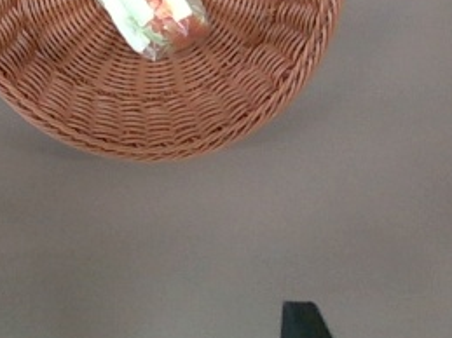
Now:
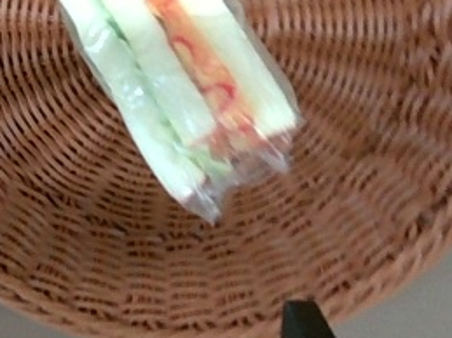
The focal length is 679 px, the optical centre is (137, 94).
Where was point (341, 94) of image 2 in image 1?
[240, 9]
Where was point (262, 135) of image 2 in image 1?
[176, 20]
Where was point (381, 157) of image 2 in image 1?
[266, 44]
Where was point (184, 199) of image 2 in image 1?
[141, 52]
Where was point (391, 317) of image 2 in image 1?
[285, 146]
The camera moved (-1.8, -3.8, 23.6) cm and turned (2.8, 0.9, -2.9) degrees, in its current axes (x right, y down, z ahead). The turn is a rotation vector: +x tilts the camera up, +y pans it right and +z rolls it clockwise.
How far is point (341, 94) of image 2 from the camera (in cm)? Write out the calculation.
Same point in image 1: (240, 9)
Lens distortion: small
With the camera's turn undone = (240, 9) rotated by (-2.8, -0.9, 2.9) degrees = (232, 48)
Disparity in x = 232 - 341 = -109 px
Pixels from centre = 232 - 137 = 95 px
Depth = (focal length * move right - pixels from centre * move ahead) / disparity = (679 * (-1.8) - 95 * 23.6) / (-109) = (-1222.2 - 2242) / (-109) = -3464.2 / (-109) = 31.8 cm
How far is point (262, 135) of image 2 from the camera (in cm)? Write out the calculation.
Same point in image 1: (176, 20)
Lens distortion: small
With the camera's turn undone = (176, 20) rotated by (-2.8, -0.9, 2.9) degrees = (168, 55)
Disparity in x = 168 - 262 = -94 px
Pixels from centre = 168 - 137 = 31 px
Depth = (focal length * move right - pixels from centre * move ahead) / disparity = (679 * (-1.8) - 31 * 23.6) / (-94) = (-1222.2 - 731.6) / (-94) = -1953.8 / (-94) = 20.8 cm
